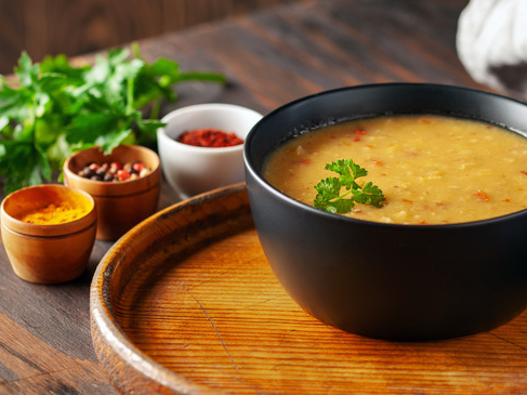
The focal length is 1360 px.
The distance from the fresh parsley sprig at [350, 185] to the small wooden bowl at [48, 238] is 16.7 centimetres.
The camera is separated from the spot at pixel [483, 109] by 71.8 centimetres.
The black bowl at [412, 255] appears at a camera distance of 60.6 centimetres.
